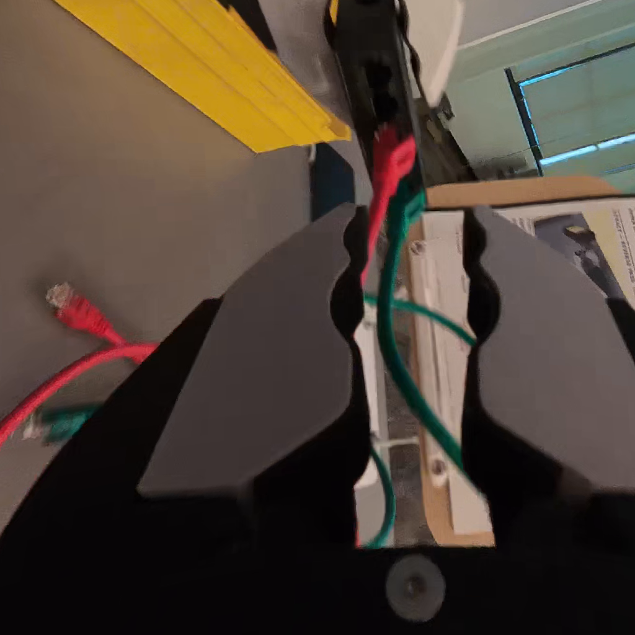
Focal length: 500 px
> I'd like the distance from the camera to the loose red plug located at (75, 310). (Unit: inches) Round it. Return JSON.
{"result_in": 13}
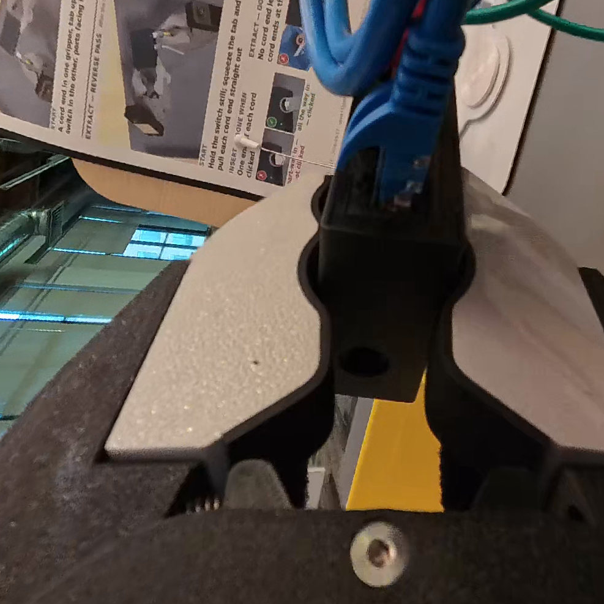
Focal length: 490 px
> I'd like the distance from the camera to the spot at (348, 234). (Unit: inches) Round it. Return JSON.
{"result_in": 3}
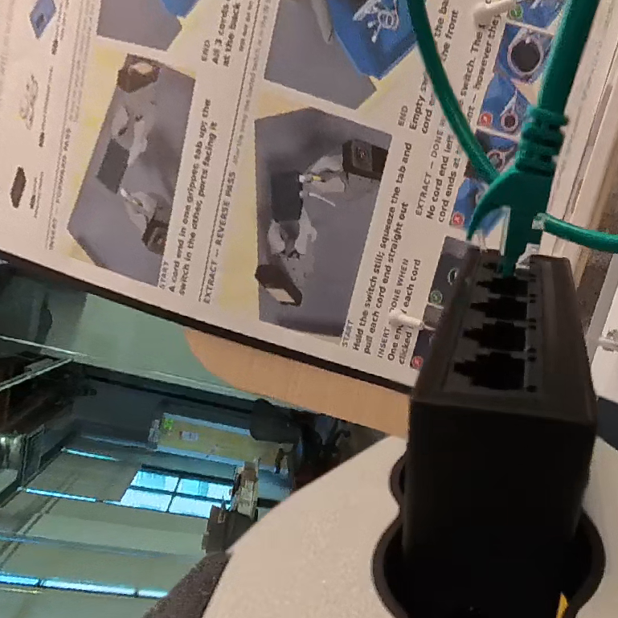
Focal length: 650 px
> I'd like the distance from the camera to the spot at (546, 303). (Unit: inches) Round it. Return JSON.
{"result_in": 4}
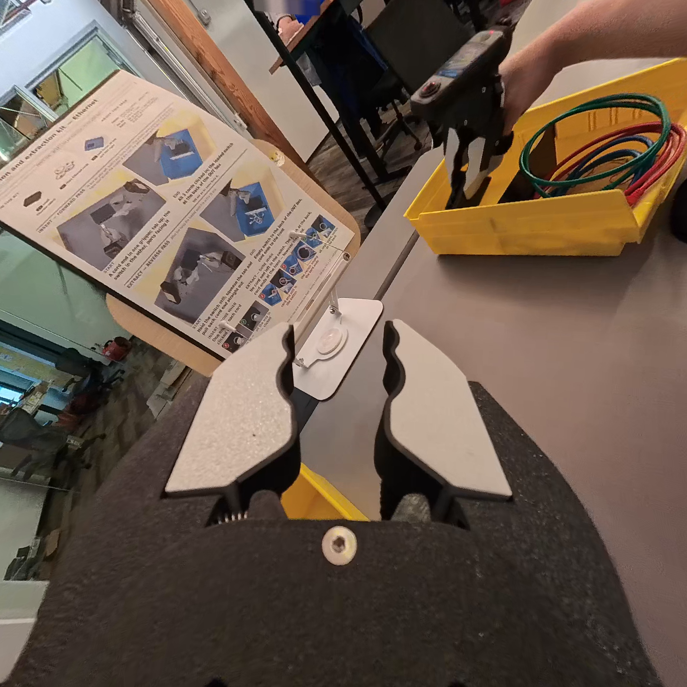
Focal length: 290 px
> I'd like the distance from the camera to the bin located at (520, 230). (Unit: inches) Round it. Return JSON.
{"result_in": 15}
